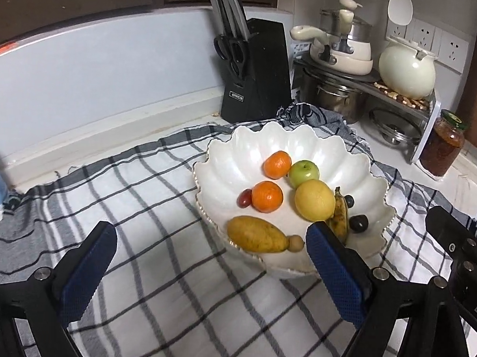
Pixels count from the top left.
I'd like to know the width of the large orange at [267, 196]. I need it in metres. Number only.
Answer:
0.044
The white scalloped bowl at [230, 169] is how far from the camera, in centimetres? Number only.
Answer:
38.2
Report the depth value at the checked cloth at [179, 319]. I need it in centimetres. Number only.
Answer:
22.1
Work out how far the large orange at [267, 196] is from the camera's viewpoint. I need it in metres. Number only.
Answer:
0.314
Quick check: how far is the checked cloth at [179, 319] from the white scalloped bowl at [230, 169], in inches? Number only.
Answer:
9.2
